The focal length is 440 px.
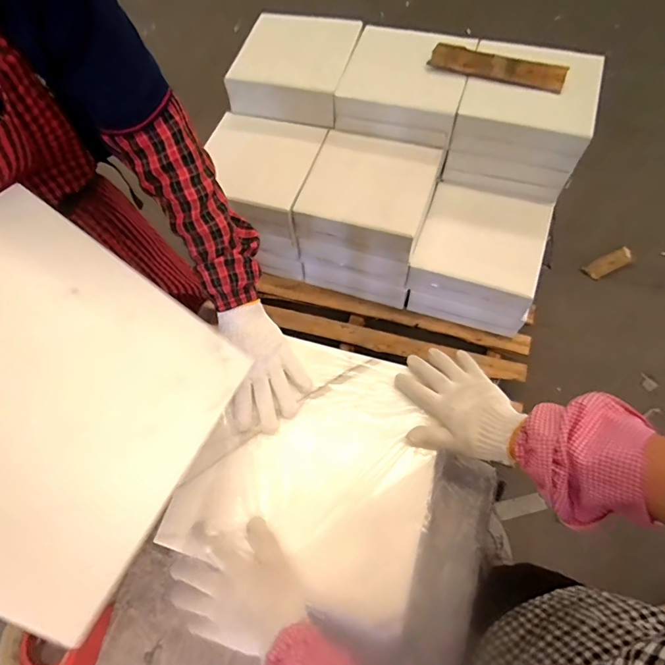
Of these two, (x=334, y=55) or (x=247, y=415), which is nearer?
(x=247, y=415)

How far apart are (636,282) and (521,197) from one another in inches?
23.10

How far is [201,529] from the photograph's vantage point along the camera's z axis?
52.4cm

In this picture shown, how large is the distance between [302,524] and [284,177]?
93.5cm

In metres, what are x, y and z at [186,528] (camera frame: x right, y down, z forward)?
(-0.176, 0.236, 0.528)

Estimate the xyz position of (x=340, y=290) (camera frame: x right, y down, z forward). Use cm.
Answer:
(2.3, -12.9, 135.5)

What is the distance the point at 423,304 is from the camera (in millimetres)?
1264

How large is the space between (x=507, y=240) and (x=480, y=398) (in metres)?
0.836

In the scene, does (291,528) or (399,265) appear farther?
(399,265)

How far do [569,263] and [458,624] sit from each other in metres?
1.304

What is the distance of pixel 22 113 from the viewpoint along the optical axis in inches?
16.73

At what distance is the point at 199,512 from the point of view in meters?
0.530

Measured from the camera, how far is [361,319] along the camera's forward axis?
137.6 centimetres

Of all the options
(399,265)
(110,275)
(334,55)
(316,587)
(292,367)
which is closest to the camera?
(110,275)

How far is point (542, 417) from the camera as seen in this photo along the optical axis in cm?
46.2

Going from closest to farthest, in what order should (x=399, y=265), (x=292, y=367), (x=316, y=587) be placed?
(x=316, y=587) < (x=292, y=367) < (x=399, y=265)

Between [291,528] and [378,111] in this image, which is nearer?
[291,528]

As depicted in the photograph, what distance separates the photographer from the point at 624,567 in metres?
1.125

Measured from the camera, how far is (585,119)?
111.5 cm

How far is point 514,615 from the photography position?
607 millimetres

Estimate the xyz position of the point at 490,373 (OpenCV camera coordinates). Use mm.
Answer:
(450, 117, 1245)

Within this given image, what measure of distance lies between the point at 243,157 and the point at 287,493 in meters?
0.967

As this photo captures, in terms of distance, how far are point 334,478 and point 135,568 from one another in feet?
0.989
